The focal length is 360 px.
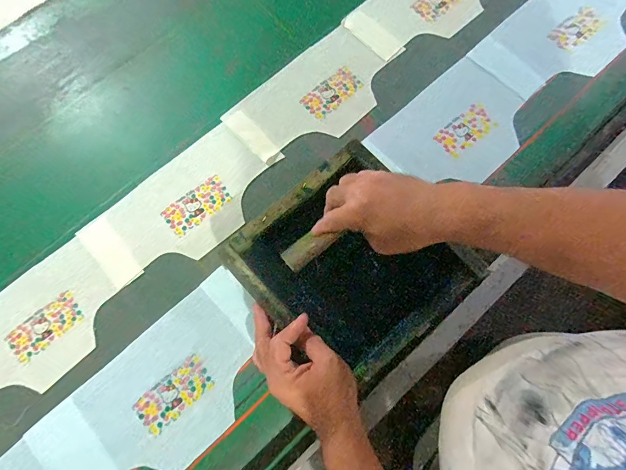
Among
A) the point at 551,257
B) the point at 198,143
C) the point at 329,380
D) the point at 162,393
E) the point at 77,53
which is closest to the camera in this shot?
the point at 551,257

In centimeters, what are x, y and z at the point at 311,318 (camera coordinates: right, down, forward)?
(-0.1, 10.7, 46.0)

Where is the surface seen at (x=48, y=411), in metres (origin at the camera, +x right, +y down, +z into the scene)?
(-0.348, 0.233, 0.472)

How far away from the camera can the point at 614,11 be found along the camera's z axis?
0.61 meters

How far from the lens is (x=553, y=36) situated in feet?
1.97

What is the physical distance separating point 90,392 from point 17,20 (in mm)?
663

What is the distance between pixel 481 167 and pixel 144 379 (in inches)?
22.19

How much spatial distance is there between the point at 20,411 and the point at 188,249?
0.30m

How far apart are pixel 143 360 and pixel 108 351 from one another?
0.05 m

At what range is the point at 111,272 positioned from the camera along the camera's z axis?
20.13 inches

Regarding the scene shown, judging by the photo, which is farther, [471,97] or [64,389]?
[471,97]

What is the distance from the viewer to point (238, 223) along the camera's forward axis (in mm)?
529

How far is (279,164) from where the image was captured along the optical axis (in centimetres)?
55.4

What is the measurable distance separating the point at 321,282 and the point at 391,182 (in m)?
0.17

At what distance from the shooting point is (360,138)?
56.9 centimetres

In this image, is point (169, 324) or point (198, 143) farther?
point (198, 143)

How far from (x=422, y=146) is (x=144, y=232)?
17.25 inches

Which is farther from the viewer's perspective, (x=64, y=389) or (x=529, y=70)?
(x=529, y=70)

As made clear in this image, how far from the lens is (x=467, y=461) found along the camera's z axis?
33.4 cm

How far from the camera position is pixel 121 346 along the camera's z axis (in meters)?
0.49

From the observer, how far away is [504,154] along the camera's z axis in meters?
0.54

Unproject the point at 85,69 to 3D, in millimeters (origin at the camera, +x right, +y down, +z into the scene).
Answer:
(-388, -282, 610)

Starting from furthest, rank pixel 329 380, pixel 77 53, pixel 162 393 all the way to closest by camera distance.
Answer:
pixel 77 53 > pixel 162 393 > pixel 329 380
